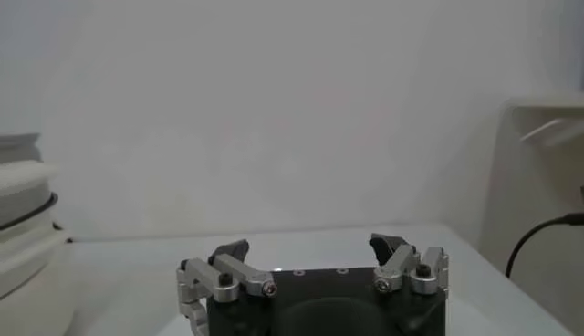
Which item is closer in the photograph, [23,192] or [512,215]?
[23,192]

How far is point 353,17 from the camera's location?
1.521ft

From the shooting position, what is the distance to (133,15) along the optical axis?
47.8cm

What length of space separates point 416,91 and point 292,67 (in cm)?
20.7

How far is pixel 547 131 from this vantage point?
0.453m

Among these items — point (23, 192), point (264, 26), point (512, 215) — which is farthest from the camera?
point (512, 215)

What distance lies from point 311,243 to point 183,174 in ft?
0.857

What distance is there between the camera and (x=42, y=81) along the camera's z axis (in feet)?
1.679

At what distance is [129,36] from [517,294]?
65.5cm

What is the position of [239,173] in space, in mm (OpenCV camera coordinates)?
(-99, -1, 543)

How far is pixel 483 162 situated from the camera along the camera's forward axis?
519 millimetres

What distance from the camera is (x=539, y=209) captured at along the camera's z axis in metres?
0.496

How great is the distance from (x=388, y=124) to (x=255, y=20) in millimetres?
273

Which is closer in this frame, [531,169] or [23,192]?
[23,192]

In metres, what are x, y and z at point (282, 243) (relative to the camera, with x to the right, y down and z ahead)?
(-0.021, 0.121, 0.524)

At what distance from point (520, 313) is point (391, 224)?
259 millimetres

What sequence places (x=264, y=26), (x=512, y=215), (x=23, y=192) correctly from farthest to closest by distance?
(x=512, y=215)
(x=264, y=26)
(x=23, y=192)

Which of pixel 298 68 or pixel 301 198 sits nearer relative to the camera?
pixel 298 68

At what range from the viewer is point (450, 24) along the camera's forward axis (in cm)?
46.1

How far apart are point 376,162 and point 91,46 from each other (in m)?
0.517

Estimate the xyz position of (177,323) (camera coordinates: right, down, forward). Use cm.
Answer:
(-11.9, 15.3, 30.5)

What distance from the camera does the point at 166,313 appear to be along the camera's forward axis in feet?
1.180

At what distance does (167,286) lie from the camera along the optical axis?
0.419 m
